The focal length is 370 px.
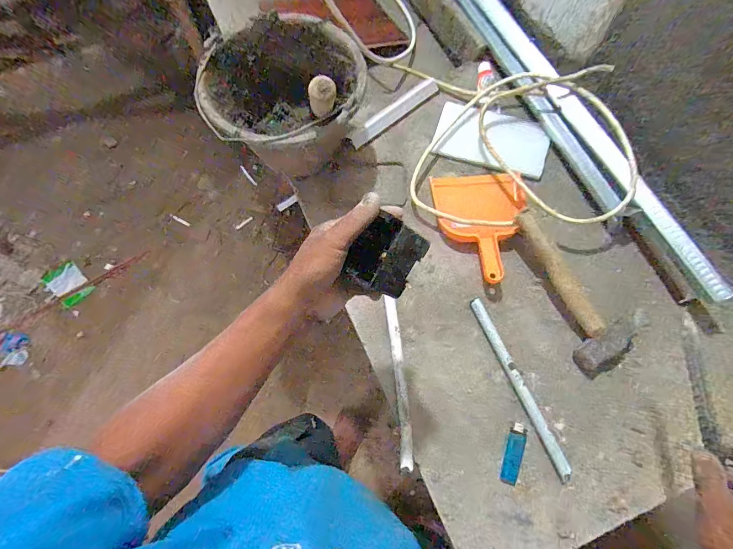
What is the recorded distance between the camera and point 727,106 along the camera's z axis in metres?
0.480

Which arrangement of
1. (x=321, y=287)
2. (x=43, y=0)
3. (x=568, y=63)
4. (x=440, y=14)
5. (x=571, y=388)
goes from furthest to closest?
1. (x=43, y=0)
2. (x=440, y=14)
3. (x=568, y=63)
4. (x=571, y=388)
5. (x=321, y=287)

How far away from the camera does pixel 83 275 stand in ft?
4.431

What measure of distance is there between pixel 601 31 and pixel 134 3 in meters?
1.575

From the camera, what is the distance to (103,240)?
1.405 meters

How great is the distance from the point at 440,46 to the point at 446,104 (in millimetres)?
221

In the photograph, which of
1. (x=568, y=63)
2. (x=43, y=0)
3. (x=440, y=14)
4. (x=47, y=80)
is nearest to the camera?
(x=568, y=63)

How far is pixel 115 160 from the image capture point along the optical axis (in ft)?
4.855

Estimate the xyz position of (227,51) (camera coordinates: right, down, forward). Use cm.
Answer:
(-22.2, -35.5, 58.1)

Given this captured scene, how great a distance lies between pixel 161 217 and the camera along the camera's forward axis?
4.785ft

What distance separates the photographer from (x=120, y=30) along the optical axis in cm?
138.2

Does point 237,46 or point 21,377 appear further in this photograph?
point 21,377

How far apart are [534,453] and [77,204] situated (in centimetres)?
172.9

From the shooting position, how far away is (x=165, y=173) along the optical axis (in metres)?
1.497

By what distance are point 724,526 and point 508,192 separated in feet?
1.608

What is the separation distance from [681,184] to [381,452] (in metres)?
0.619

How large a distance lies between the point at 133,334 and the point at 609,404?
1.423 meters

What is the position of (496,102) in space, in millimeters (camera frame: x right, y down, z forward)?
(246, -325, 691)

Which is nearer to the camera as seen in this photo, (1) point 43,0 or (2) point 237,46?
(2) point 237,46

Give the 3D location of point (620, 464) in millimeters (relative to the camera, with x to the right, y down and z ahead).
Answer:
(364, 273, 525)

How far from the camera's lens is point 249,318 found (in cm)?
34.1

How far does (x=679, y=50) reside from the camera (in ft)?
1.661
